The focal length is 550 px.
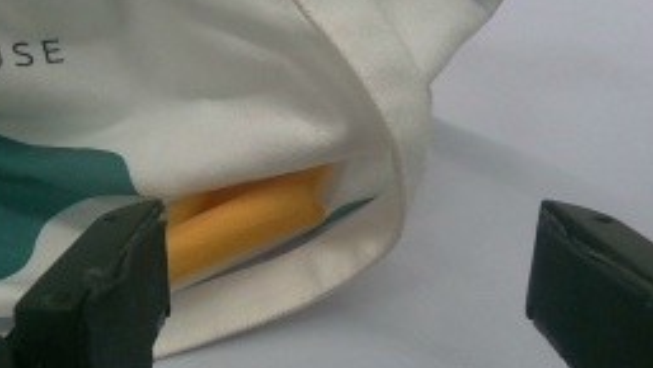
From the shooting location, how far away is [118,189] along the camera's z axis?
19.7 cm

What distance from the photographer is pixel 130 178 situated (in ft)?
0.636

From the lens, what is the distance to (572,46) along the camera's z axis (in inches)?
12.34

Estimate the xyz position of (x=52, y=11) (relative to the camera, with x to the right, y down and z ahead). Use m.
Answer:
(-0.099, -0.062, 0.196)

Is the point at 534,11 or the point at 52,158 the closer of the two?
the point at 52,158

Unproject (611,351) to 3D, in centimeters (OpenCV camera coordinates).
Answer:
(4.0, 2.4, 7.8)

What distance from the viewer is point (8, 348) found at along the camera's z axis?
0.210 ft

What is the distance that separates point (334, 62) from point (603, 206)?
0.480 ft

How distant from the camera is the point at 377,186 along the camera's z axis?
0.206 metres

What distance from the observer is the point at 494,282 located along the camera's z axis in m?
0.218

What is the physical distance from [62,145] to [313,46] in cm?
11.1

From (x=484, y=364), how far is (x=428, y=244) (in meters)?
0.052

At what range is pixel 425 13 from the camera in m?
0.199

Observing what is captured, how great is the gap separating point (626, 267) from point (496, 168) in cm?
18.1

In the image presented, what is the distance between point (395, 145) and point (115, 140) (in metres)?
0.109

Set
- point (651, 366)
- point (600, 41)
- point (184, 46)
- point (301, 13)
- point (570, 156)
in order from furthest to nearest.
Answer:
1. point (600, 41)
2. point (570, 156)
3. point (184, 46)
4. point (301, 13)
5. point (651, 366)

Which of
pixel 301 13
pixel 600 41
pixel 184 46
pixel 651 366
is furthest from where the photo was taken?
pixel 600 41

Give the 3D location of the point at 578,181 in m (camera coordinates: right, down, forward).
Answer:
(0.113, -0.001, 0.253)

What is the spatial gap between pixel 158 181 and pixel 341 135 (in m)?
0.067

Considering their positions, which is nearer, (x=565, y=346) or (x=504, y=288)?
(x=565, y=346)

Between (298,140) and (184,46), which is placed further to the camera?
(184,46)

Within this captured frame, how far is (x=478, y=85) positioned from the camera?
289 mm

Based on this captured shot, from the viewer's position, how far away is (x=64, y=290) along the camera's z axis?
68 mm
